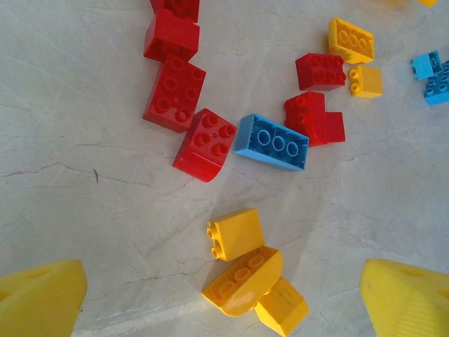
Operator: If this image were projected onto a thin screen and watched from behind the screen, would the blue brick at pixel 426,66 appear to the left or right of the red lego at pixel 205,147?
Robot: left
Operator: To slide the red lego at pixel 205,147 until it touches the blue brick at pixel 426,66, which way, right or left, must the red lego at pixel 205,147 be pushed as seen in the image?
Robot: right
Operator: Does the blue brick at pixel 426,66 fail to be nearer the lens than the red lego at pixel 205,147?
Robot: yes
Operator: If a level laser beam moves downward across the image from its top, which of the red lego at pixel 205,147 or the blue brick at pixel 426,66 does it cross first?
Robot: the blue brick
